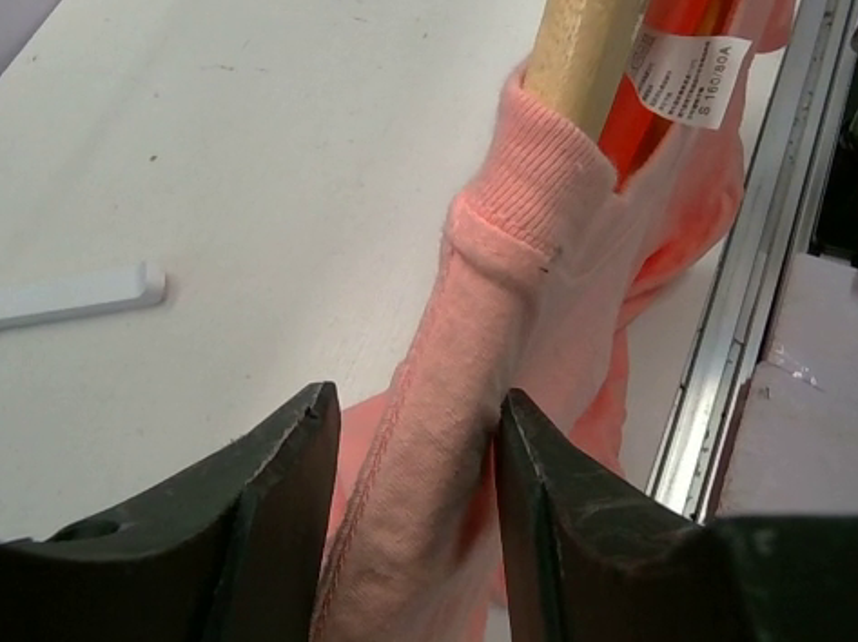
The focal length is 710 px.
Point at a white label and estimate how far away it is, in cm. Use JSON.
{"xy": [684, 78], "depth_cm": 18.6}
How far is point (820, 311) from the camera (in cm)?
49.0
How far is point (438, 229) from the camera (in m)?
0.56
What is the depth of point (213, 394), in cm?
53.1
